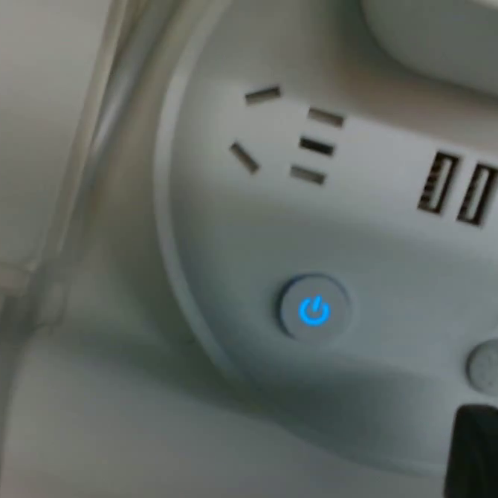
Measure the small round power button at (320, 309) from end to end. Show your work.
True size ≈ 1.5 cm
Edge pixels: (279, 309), (349, 309)
Apparent size = 349 - 279 = 70 px
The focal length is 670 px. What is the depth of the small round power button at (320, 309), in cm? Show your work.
Depth = focal length * true size / apparent size = 670 * 1.5 / 70 = 14.4 cm
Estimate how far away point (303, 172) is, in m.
0.14
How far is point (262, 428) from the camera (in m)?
0.19
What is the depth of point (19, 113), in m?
0.14
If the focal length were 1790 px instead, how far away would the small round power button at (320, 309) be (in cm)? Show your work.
Depth = focal length * true size / apparent size = 1790 * 1.5 / 70 = 38.4 cm
